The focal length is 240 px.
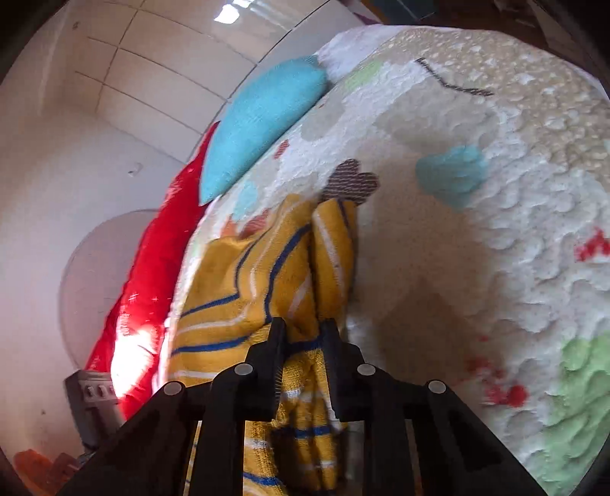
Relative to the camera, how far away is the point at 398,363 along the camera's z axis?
11.0cm

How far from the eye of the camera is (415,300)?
0.385 feet

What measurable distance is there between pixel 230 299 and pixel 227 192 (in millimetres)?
449

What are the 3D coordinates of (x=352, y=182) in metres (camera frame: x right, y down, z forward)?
(0.046, -0.074, 0.203)

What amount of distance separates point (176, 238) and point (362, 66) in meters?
0.711

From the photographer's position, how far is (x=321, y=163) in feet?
0.851

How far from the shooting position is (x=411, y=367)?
10.3 cm

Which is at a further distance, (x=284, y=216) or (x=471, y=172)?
(x=284, y=216)

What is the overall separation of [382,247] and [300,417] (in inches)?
4.56

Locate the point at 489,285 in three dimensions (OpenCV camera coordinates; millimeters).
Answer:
(91, 11, 86)

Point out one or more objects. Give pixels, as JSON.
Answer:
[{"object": "white wall", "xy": [76, 152]}]

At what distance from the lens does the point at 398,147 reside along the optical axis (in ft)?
0.548

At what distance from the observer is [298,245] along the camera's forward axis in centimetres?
15.1

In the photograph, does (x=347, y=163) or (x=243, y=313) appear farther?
(x=347, y=163)

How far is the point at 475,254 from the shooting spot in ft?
0.317

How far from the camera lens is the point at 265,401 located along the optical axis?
69mm

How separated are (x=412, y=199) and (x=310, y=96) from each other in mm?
334
